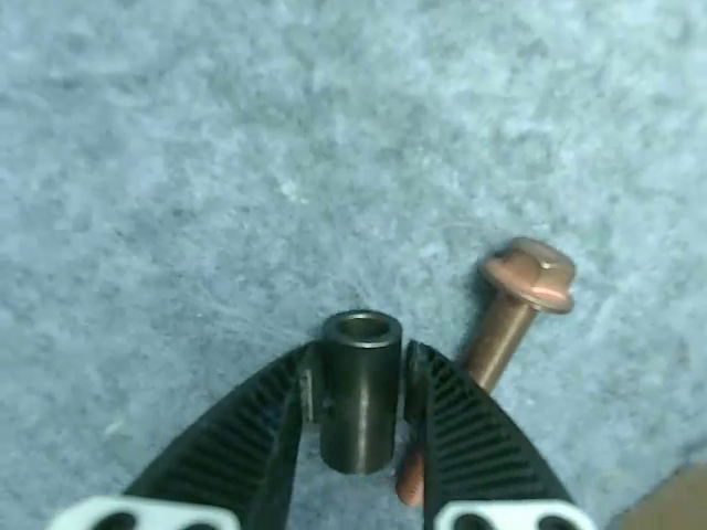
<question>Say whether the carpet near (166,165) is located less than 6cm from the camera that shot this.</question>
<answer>no</answer>
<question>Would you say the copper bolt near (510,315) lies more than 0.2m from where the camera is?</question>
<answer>no</answer>
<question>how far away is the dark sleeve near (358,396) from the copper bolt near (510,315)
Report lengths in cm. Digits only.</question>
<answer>3.7</answer>
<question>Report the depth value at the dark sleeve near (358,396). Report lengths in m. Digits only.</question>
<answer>0.107</answer>
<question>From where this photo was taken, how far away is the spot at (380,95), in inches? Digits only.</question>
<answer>4.1</answer>
